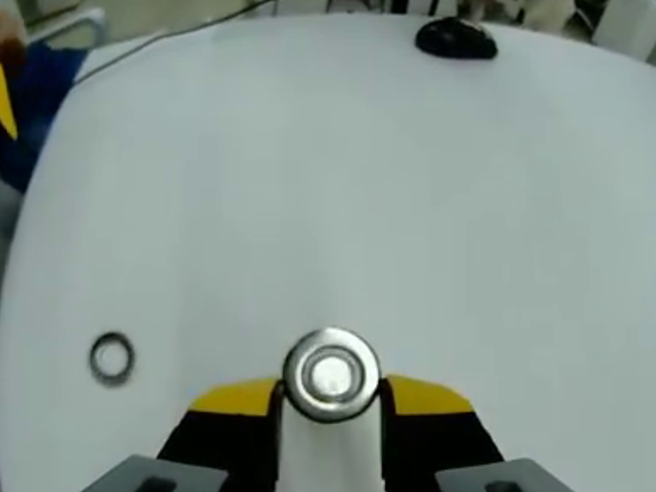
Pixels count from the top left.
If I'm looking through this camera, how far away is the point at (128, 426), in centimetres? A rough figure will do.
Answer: about 17 centimetres
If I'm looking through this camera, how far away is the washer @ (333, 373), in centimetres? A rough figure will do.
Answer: about 13 centimetres
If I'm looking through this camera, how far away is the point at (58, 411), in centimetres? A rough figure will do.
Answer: about 16 centimetres
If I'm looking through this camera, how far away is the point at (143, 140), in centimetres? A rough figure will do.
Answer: about 28 centimetres
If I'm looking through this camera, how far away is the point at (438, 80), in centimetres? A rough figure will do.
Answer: about 34 centimetres
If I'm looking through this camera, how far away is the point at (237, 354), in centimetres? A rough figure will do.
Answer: about 20 centimetres
